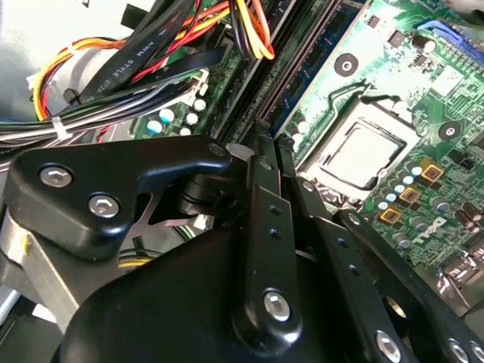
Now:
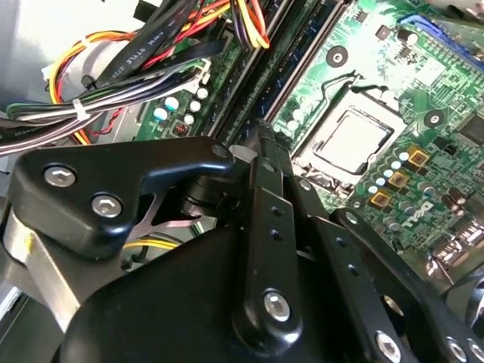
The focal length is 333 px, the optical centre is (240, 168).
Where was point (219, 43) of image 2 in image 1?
[217, 52]
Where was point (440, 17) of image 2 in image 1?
[461, 22]
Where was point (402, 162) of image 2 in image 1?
[414, 177]
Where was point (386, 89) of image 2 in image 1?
[399, 99]
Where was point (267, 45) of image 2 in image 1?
[271, 56]
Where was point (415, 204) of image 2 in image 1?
[427, 220]
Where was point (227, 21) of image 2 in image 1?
[227, 26]
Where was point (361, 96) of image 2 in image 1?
[372, 107]
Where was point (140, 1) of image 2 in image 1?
[129, 5]
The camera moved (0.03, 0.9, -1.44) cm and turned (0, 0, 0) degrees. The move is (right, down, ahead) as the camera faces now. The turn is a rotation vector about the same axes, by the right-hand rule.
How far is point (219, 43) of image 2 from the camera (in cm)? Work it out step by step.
In image 1: (217, 52)
Lens distortion: small
Without the rotation = (217, 52) rotated by (0, 0, 0) degrees = (217, 52)
Parallax in y = 52 − 43 = 9 px, too small to triangulate
Depth by eye ≈ 14.2 cm
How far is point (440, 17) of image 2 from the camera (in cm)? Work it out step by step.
In image 1: (461, 22)
Lens distortion: small
Without the rotation = (461, 22) rotated by (0, 0, 0) degrees = (461, 22)
Parallax in x = 461 − 440 = 21 px
Pixels from centre = 461 − 240 = 221 px
Depth = (focal length × move right − pixels from centre × move ahead) ÷ parallax = (333 × 0.03 − 221 × (-1.44)) ÷ 21 = (9.99 − (-318.24)) ÷ 21 = 328.23 ÷ 21 = 15.6 cm
